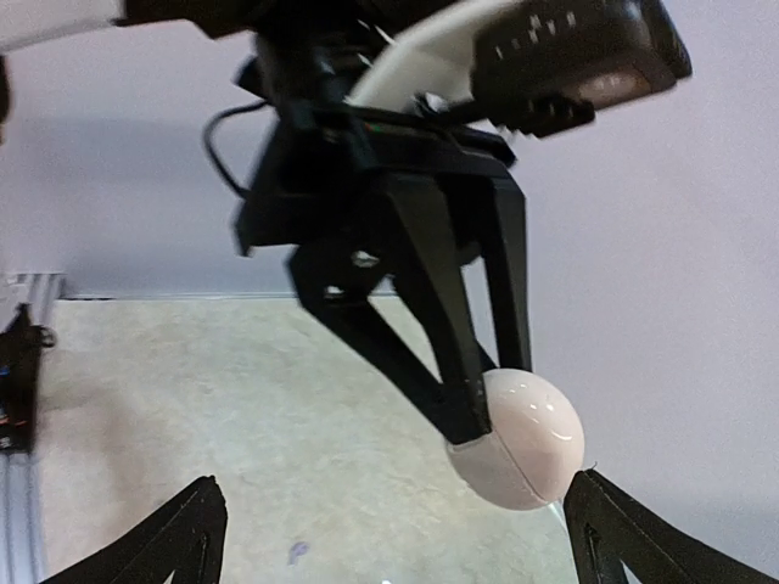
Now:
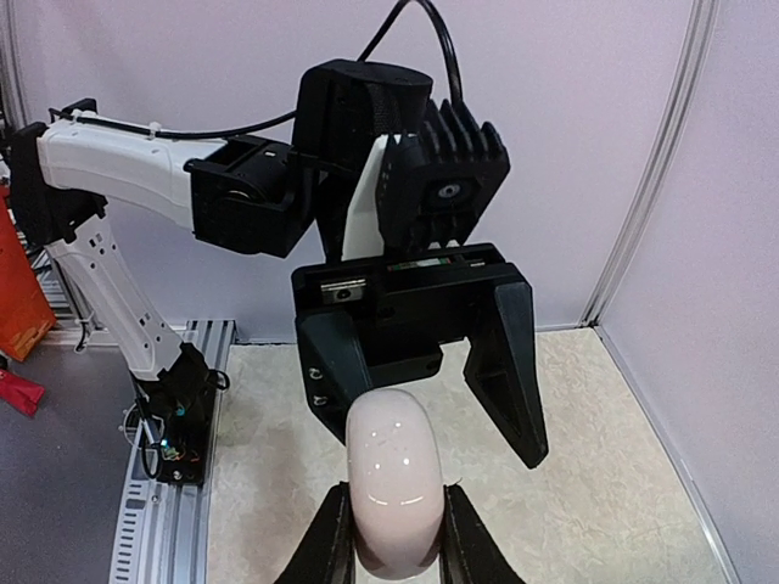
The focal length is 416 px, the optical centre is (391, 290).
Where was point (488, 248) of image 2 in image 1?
moved
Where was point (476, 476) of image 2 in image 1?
[308, 435]
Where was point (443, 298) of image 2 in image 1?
moved
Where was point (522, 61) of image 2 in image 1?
hidden
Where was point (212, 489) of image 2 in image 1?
[42, 456]
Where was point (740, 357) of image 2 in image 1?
[570, 325]
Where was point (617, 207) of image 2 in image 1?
hidden
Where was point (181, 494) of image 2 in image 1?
[10, 463]
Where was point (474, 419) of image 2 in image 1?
[303, 378]
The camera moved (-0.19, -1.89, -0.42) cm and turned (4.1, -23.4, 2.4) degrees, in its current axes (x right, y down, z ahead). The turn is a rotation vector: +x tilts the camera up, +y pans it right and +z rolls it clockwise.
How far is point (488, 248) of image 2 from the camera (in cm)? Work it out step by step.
In image 1: it moved, so can't triangulate
Estimated depth ≈ 20.0 cm
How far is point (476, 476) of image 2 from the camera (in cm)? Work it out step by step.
In image 1: (308, 435)
Lens distortion: too large to triangulate
Estimated depth ≈ 52.5 cm
